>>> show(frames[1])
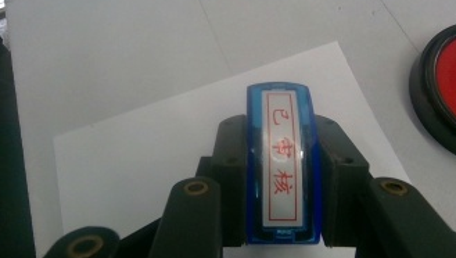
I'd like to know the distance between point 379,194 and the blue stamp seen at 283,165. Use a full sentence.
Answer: Going straight from point 379,194 to the blue stamp seen at 283,165 covers 2.6 centimeters.
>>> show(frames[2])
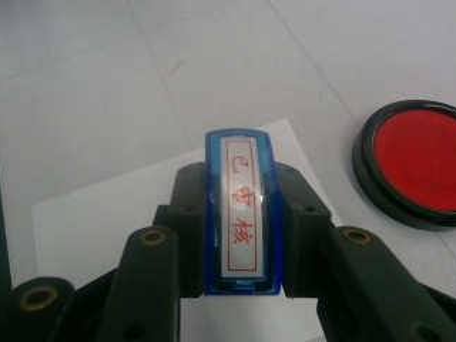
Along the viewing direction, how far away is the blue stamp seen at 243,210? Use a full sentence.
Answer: The blue stamp seen at 243,210 sits 8.4 centimeters from the camera.
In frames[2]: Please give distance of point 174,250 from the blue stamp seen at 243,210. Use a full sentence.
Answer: Taking depth into account, point 174,250 and the blue stamp seen at 243,210 are 2.5 centimeters apart.
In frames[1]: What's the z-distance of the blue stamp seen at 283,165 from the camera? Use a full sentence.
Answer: The picture puts the blue stamp seen at 283,165 at a depth of 8.2 centimeters.
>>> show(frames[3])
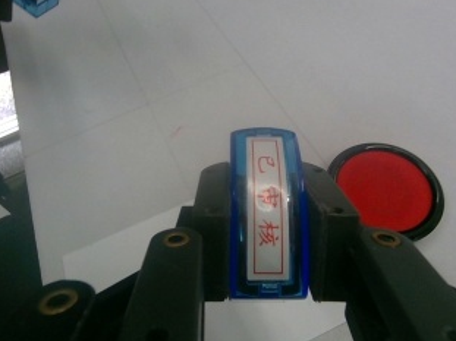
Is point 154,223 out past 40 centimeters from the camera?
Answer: no
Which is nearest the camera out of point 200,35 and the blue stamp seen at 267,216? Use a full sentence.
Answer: In this photo, of point 200,35 and the blue stamp seen at 267,216, the one closer to the camera is the blue stamp seen at 267,216.
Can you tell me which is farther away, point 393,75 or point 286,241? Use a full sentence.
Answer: Of the two, point 393,75 and point 286,241, the farther is point 393,75.
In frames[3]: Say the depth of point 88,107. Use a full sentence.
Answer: From the lens, point 88,107 is about 27.3 centimeters away.
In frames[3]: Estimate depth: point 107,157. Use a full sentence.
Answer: Point 107,157 lies at roughly 24.5 centimeters from the camera.
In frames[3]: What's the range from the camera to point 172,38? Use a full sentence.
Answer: Looking through the camera, point 172,38 is about 30.7 centimeters away.
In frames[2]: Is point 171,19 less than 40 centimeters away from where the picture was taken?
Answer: yes
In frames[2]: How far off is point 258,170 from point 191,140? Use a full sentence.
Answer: Taking depth into account, point 191,140 and point 258,170 are 9.3 centimeters apart.
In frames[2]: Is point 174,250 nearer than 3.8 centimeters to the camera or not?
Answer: no
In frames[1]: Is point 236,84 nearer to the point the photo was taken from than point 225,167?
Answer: no
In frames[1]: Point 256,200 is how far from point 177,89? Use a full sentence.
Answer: distance from point 177,89 to point 256,200 is roughly 8.7 centimeters
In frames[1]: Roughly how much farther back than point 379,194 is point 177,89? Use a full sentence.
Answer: How much farther point 177,89 is than point 379,194 from the camera: 8.9 centimeters.
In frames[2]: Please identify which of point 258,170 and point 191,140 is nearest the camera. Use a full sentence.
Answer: Out of point 258,170 and point 191,140, closest to the camera is point 258,170.
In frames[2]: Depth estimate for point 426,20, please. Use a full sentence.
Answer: The depth of point 426,20 is 21.4 centimeters.
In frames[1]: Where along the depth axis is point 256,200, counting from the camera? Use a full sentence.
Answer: The camera sees point 256,200 at a depth of 8.3 centimeters.
